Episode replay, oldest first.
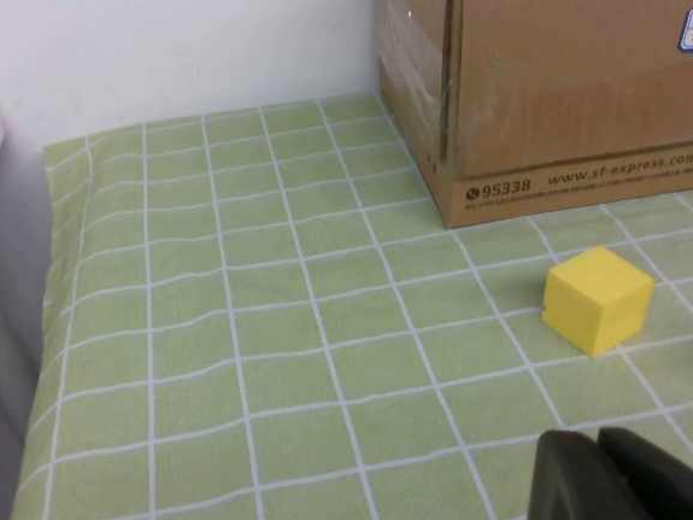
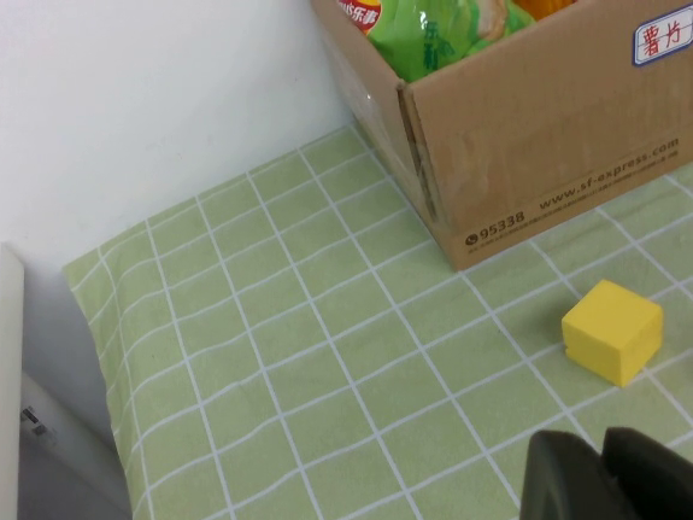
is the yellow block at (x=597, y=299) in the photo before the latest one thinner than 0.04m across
nope
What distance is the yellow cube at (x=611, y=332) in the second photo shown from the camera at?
0.383m
